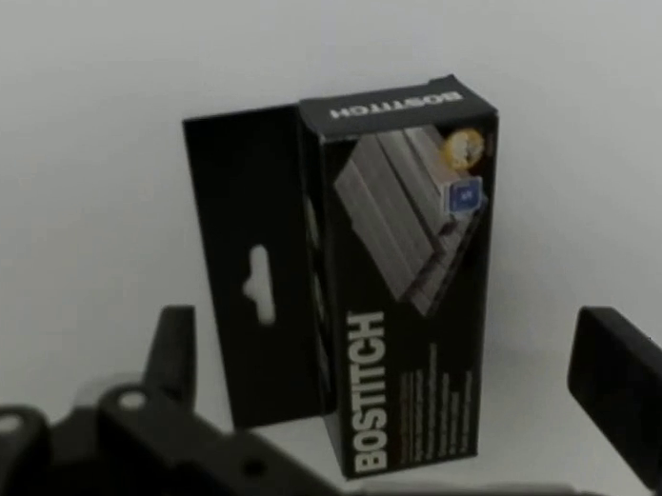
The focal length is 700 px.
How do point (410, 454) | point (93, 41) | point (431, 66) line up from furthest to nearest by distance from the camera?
point (410, 454)
point (431, 66)
point (93, 41)

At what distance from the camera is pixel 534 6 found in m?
0.183

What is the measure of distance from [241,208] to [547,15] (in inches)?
3.63

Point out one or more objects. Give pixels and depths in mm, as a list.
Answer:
- black box [392,280]: 182 mm

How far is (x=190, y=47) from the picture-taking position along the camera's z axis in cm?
16.8

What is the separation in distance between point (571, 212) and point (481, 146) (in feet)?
0.196

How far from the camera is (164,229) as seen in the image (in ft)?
0.624

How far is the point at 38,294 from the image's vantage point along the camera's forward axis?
19.2 cm

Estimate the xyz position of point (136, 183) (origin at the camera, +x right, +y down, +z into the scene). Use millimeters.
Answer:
(-52, -17, 182)

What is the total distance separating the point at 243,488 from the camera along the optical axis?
86 millimetres

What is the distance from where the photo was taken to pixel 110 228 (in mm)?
186

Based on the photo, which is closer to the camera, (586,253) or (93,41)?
(93,41)

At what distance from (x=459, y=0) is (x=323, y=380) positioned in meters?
0.114

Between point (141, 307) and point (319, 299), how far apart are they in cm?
5.2

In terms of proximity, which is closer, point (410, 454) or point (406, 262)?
point (406, 262)

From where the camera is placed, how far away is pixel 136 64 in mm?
167

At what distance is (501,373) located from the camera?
0.789ft

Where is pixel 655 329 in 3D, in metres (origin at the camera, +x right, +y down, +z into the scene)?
(0.106, 0.027, 0.245)
